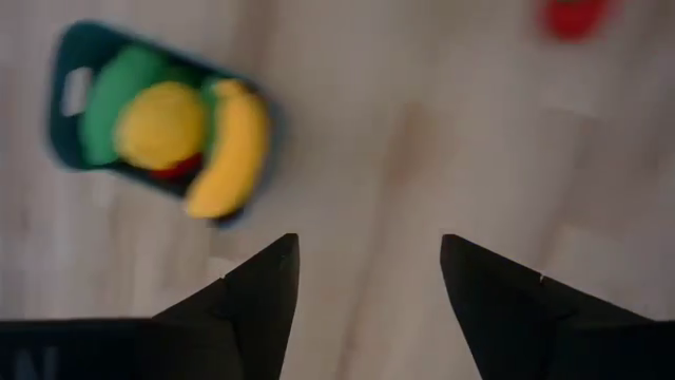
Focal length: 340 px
Which one is deeper in the image, the banana at x=229, y=148 or the spot at x=373, y=30?
the spot at x=373, y=30
Which one is deeper in the image, the spot at x=223, y=88 or the spot at x=406, y=188?
the spot at x=406, y=188
Which one is deeper in the image, the tupperware at x=70, y=127 or the spot at x=32, y=98?
the spot at x=32, y=98
Which one is deeper in the image, the spot at x=640, y=224 or the spot at x=196, y=303?
the spot at x=640, y=224
What depth does the camera see the table at x=368, y=276 at?
0.288m
What's the as-the-crow-flies distance from the tupperware at x=70, y=127 to the banana at x=229, y=148?
0.132m
How far is the spot at x=71, y=127 from where the picture was taken?
0.243m
